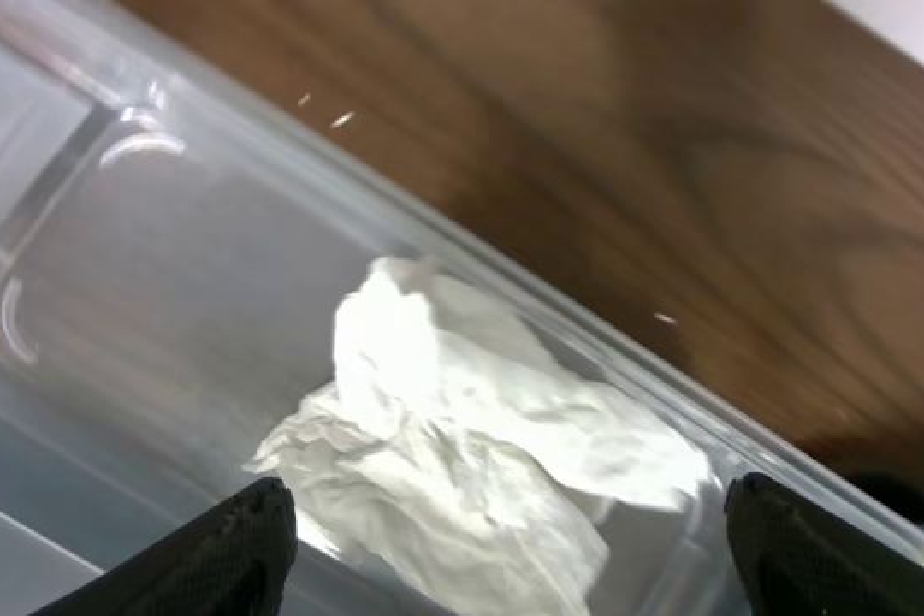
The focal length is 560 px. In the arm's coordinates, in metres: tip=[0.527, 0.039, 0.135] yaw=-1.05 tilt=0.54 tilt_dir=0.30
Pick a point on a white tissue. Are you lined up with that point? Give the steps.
White tissue: pixel (425, 456)
Where the gripper would land: (464, 418)
Error right in the image: about -0.014 m
Error up in the image: about -0.015 m
Image right, in the arm's axes = (cos(yaw), sin(yaw)) = (cos(-1.05), sin(-1.05)) = (0.498, -0.867)
Image up, in the arm's axes = (-sin(yaw), cos(yaw)) = (0.867, 0.498)
Move = error right * image right + error up * image up = -0.014 * (0.498, -0.867) + (-0.015) * (0.867, 0.498) = (-0.020, 0.005) m
Goal = tip + move = (0.527, 0.039) + (-0.020, 0.005) = (0.507, 0.044) m
Length of the move = sqrt((-0.020)^2 + 0.005^2) = 0.021 m
Lined up (within 0.02 m)? 0.021 >= 0.02, so no
